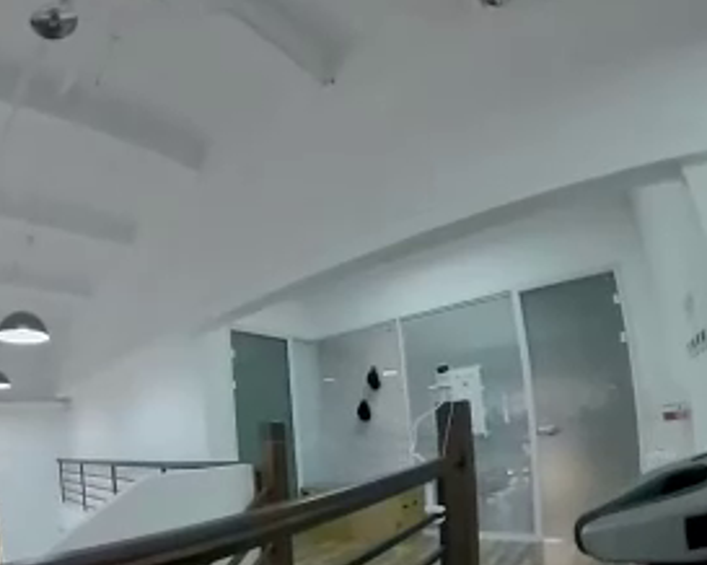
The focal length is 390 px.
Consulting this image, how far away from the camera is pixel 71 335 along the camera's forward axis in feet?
17.931

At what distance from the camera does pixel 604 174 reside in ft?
5.861

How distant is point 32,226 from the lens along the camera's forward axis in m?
3.727

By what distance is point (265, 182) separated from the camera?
3206 millimetres

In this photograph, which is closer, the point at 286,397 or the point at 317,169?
the point at 317,169

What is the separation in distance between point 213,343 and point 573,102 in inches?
140.75

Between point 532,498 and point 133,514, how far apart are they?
139.70 inches

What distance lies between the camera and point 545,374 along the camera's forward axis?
363.9cm

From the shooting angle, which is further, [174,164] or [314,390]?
[314,390]

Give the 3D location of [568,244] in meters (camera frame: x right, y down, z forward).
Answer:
(2.107, -0.451, 3.803)

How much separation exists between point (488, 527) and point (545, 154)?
347.6 centimetres

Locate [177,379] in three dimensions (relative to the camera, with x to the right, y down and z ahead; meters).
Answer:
(-1.845, 0.949, 3.761)

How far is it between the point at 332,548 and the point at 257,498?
1.584 meters

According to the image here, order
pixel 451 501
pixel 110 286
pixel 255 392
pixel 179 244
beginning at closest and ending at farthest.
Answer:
1. pixel 451 501
2. pixel 179 244
3. pixel 255 392
4. pixel 110 286

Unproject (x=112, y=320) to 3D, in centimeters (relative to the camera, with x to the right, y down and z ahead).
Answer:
(-304.9, 33.5, 449.1)

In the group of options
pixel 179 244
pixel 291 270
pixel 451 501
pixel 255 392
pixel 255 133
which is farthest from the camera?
pixel 255 392

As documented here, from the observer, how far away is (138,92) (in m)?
2.917

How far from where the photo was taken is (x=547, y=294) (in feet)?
12.651

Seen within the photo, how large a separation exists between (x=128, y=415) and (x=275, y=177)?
3557 mm

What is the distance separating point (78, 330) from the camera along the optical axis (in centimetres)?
523.1

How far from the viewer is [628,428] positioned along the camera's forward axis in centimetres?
307.8

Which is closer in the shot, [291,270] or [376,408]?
[291,270]

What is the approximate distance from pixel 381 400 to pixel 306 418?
102.0 centimetres
